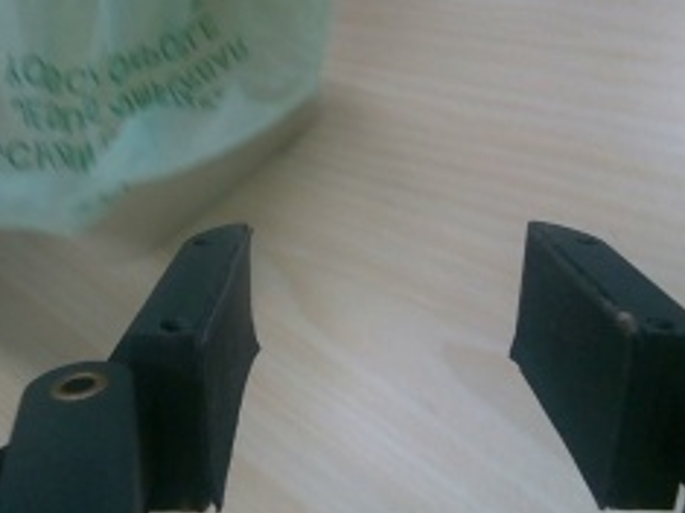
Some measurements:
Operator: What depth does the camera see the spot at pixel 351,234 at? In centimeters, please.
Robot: 25.4 centimeters or so.
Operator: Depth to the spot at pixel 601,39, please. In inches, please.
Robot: Its depth is about 11.3 inches.
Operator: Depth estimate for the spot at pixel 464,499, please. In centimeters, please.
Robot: Roughly 17.8 centimeters from the viewpoint.
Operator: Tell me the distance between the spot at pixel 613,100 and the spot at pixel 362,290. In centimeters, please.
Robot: Close to 13.2 centimeters.
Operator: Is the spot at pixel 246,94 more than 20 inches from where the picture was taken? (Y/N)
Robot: N
